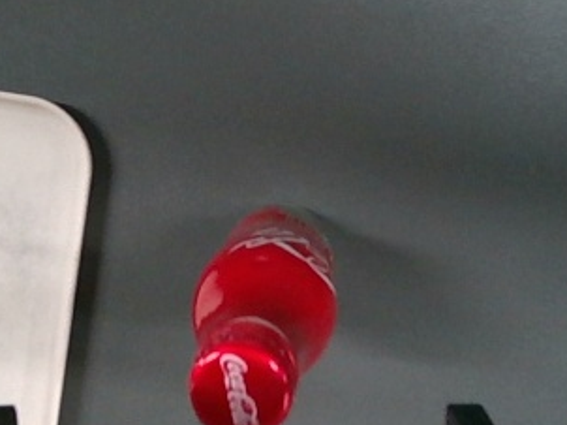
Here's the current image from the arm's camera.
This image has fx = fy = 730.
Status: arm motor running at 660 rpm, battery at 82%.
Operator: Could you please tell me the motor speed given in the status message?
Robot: 660 rpm
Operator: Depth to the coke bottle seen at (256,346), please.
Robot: 0.186 m
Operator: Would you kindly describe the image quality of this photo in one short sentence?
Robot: The photo is rather dim and slightly soft, with a little grain.
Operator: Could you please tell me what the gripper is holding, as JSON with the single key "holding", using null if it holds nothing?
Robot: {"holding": null}
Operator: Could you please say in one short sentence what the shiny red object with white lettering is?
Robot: It is a Coca-Cola bottle.
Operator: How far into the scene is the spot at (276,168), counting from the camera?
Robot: 0.360 m
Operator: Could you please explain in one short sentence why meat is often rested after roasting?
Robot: Resting lets the juices settle so that less is lost when the meat is cut.
